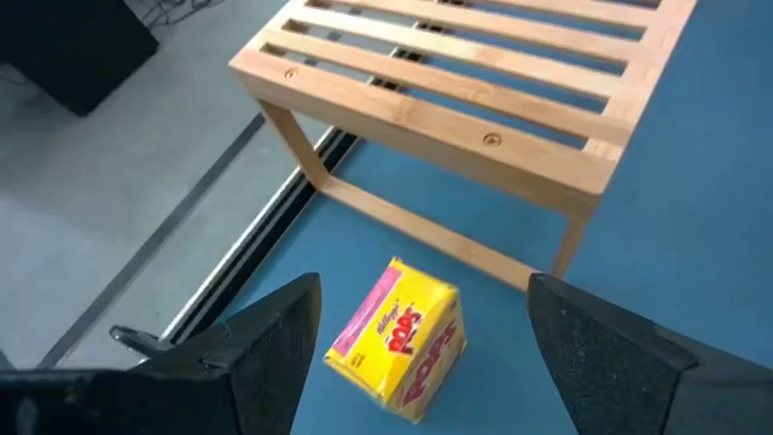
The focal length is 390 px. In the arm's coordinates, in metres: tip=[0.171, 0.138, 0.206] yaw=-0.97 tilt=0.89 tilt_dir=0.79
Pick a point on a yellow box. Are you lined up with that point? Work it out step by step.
Yellow box: pixel (399, 341)
Spot straight below the gripper: (471, 387)
Offset right in the picture ≈ -0.028 m
Offset up in the picture ≈ 0.007 m
Picture right, in the arm's axes = (cos(yaw), sin(yaw)) = (cos(-0.97), sin(-0.97)) = (0.565, -0.825)
Picture up, in the arm's axes = (-sin(yaw), cos(yaw)) = (0.825, 0.565)
Move = offset right · picture right + offset up · picture up = -0.028 · (0.565, -0.825) + 0.007 · (0.825, 0.565) = (-0.010, 0.027) m
New position = tip + move = (0.171, 0.138) + (-0.010, 0.027) = (0.161, 0.165) m
Distance to move = √((-0.010)² + 0.027²) = 0.029 m
Lined up (within 0.02 m)? 0.029 ≥ 0.02, so no
